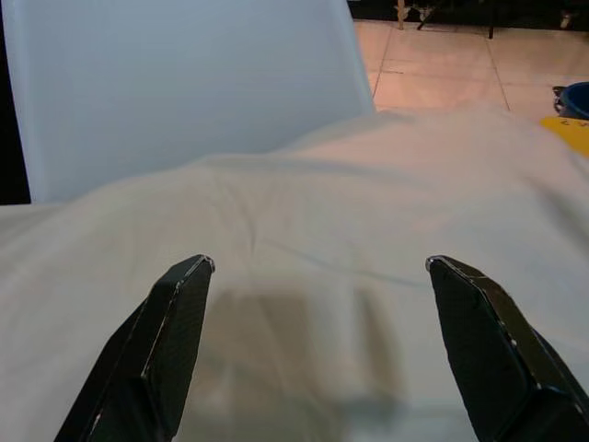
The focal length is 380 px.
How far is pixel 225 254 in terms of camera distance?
192 millimetres

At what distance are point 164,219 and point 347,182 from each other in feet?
0.35

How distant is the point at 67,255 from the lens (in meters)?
0.18

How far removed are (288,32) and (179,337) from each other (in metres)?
0.35

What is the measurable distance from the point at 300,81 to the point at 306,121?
1.55 inches

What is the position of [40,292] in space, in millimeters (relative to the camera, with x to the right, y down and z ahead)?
(-114, 32, 168)

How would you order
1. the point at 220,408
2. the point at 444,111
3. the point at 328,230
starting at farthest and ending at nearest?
the point at 444,111 > the point at 328,230 > the point at 220,408

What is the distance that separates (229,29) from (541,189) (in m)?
0.29

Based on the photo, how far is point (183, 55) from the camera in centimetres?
34.4

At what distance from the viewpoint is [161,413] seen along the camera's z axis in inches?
2.88

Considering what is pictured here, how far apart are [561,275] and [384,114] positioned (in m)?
0.17

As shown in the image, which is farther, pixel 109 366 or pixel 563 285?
pixel 563 285

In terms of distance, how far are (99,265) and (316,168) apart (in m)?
0.13

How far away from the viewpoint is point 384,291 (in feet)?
0.59

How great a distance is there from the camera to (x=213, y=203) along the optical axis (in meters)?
0.21

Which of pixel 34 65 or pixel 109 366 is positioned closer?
pixel 109 366

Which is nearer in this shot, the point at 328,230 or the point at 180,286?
the point at 180,286

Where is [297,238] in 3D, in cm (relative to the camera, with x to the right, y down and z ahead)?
(0.0, 0.9, 19.9)

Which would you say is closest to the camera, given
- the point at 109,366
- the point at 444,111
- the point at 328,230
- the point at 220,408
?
the point at 109,366

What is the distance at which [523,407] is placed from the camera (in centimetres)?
6.8

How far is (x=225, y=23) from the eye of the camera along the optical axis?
13.73 inches

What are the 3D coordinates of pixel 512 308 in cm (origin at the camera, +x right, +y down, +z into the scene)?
(4.6, 1.9, 8.0)

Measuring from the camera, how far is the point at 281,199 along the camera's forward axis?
0.717 feet
